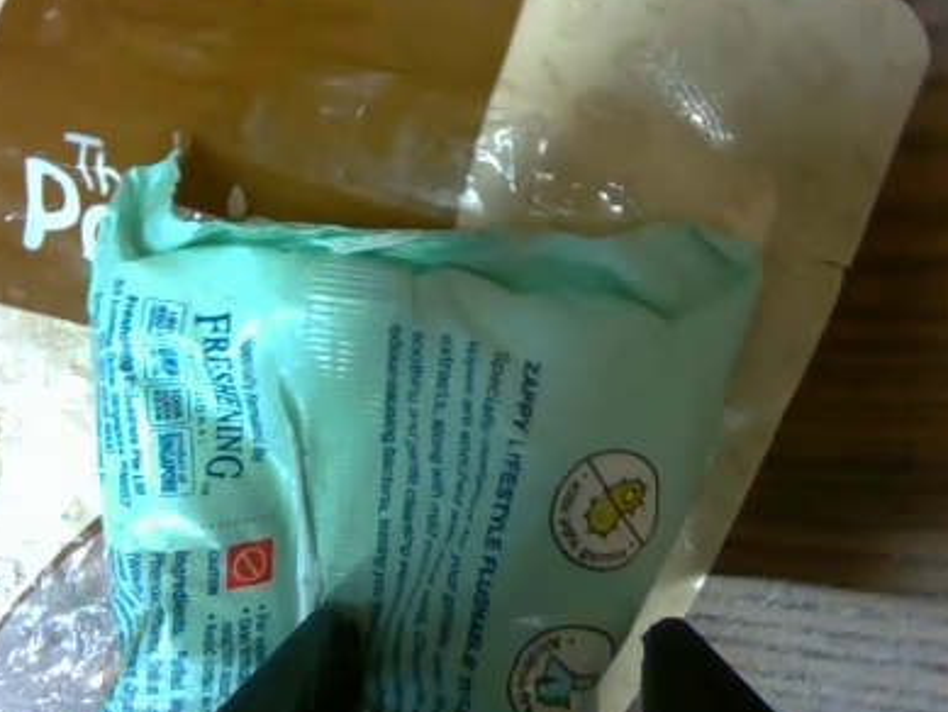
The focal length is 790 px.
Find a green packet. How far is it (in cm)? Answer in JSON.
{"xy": [413, 405], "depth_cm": 7.8}
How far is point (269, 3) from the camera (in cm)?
9.5
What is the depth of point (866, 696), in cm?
10.5
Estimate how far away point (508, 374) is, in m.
0.077
